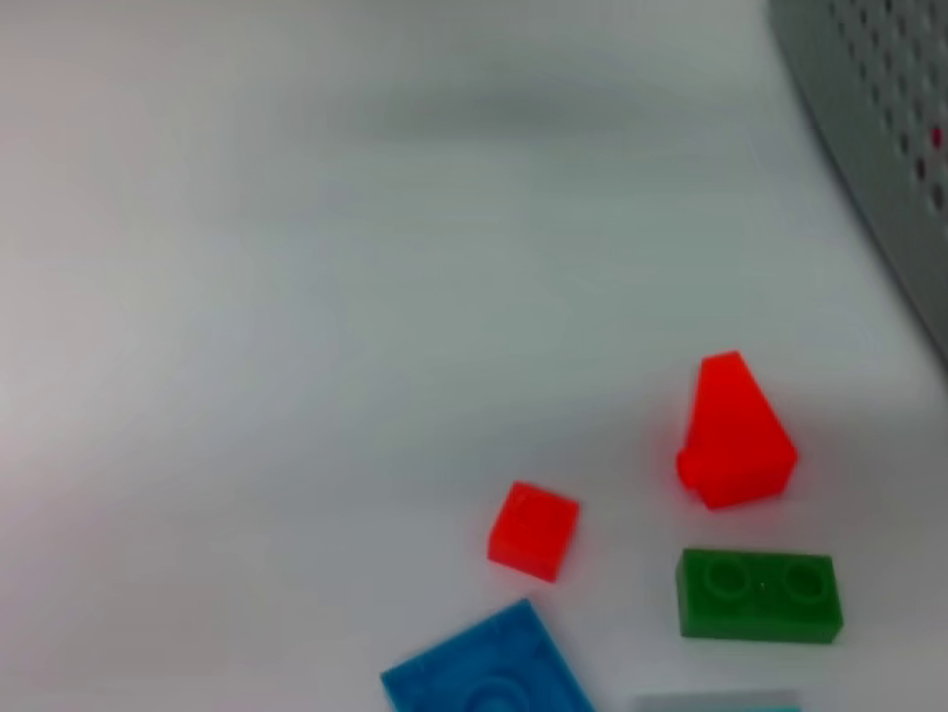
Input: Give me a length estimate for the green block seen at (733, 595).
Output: roughly 3.1 cm
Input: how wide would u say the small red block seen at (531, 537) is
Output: roughly 1.6 cm
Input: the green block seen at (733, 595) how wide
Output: roughly 1.7 cm
